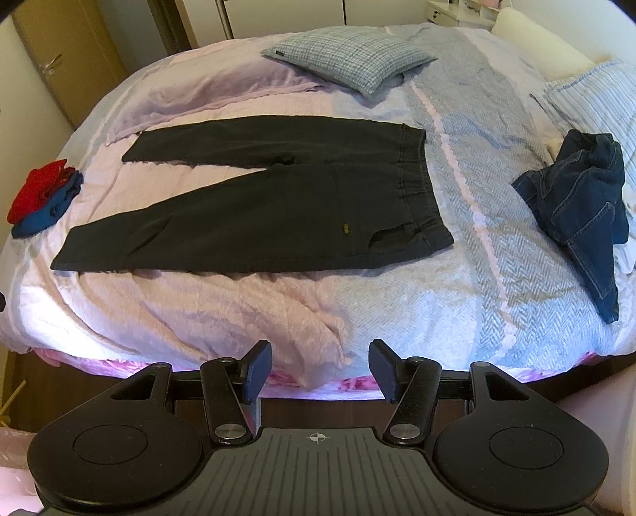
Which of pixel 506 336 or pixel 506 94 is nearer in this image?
pixel 506 336

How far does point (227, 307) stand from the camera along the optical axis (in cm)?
42.0

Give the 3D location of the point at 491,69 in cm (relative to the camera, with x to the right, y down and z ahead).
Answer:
(54.0, -64.2, 63.1)

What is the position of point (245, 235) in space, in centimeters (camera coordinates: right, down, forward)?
(-12.2, -6.5, 47.5)

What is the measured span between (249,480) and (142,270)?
0.518 meters

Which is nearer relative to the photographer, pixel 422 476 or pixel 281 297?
pixel 422 476

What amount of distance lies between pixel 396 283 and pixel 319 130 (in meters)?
0.406

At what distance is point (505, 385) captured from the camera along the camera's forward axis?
0.070 m

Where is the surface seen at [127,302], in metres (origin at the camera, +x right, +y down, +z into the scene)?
(-0.337, 0.049, 0.435)

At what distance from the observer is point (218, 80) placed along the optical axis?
751mm

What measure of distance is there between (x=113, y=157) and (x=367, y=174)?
2.671 feet

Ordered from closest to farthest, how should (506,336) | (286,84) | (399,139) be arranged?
(506,336) < (399,139) < (286,84)

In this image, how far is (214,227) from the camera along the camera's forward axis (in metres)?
0.487

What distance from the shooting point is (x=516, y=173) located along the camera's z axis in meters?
0.520

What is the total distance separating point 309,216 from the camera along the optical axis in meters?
0.482

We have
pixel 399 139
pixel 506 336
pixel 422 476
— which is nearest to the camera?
pixel 422 476

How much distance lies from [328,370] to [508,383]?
0.386 meters

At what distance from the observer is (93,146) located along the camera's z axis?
783 mm

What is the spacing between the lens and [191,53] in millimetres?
838

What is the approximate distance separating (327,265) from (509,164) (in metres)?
0.495

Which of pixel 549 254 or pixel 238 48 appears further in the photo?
pixel 238 48

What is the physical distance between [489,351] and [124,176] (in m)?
0.951

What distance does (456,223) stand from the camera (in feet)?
1.559
